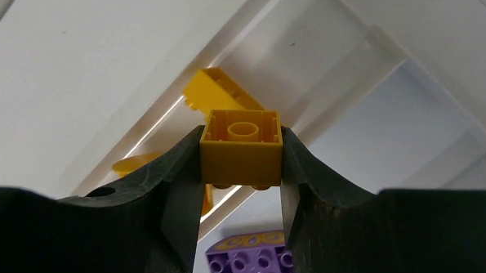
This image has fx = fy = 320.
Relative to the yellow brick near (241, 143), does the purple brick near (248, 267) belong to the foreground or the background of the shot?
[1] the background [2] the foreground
[1]
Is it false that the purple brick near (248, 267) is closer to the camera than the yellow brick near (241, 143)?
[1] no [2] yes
[2]
